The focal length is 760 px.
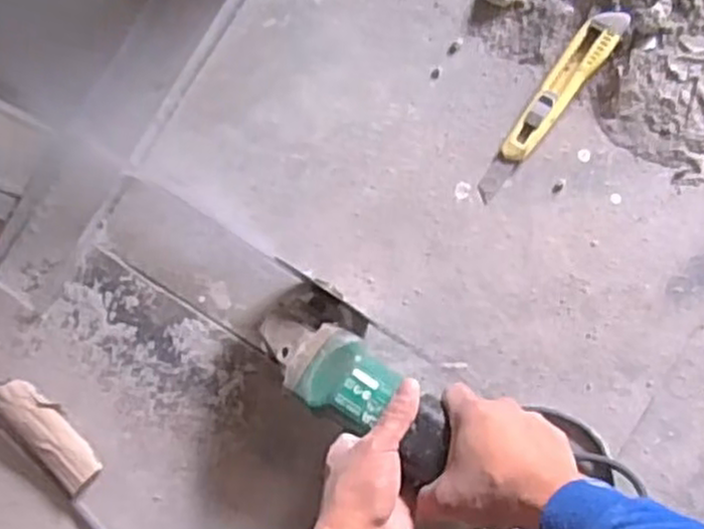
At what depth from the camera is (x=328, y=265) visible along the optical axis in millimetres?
694

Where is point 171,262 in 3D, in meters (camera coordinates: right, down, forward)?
(-0.165, -0.001, 0.734)

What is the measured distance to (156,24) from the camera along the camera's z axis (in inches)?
30.22

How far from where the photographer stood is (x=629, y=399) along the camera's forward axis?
610mm

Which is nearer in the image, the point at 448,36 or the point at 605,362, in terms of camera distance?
the point at 605,362

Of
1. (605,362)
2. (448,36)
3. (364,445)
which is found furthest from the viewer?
(448,36)

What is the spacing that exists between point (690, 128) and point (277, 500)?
19.06 inches

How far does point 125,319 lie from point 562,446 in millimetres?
425

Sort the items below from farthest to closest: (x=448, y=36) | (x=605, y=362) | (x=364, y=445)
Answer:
(x=448, y=36) > (x=605, y=362) > (x=364, y=445)

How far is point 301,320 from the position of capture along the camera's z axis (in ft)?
2.05

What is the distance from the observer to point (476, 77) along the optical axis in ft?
2.26

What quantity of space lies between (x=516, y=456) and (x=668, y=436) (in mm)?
176

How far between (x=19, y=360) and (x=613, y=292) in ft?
1.82

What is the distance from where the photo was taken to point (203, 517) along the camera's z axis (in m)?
0.69

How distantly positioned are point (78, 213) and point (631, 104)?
1.722 ft

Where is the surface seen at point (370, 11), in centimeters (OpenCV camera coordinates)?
(2.1, -23.7, 72.2)

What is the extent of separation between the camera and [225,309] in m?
0.71

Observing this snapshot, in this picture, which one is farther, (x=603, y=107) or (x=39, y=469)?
(x=39, y=469)

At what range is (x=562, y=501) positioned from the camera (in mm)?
453

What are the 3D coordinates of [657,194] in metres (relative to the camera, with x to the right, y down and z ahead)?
(0.265, -0.061, 0.629)

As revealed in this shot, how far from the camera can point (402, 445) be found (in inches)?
22.22

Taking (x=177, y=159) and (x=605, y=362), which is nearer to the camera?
(x=605, y=362)

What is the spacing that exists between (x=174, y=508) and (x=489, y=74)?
484 millimetres
